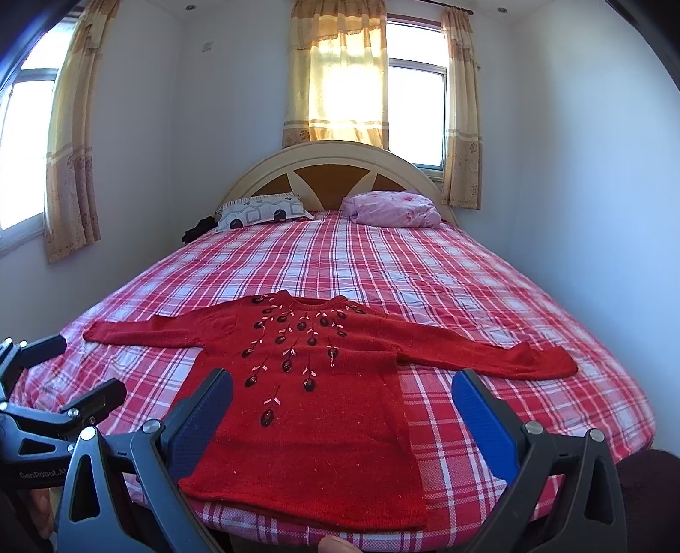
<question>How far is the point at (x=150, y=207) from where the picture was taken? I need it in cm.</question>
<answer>172.0 cm.</answer>
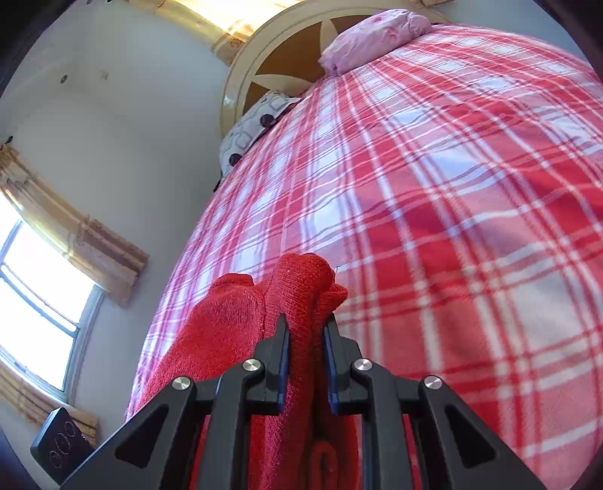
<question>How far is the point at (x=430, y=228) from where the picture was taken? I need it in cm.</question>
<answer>17.3 cm.</answer>
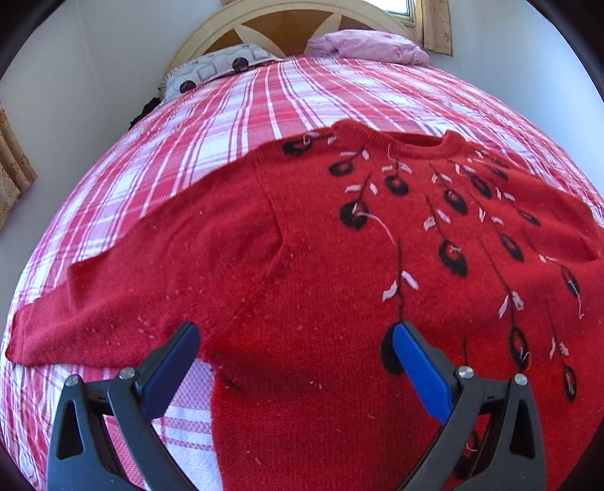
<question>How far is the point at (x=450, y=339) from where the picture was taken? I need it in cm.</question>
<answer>10.0 cm.</answer>
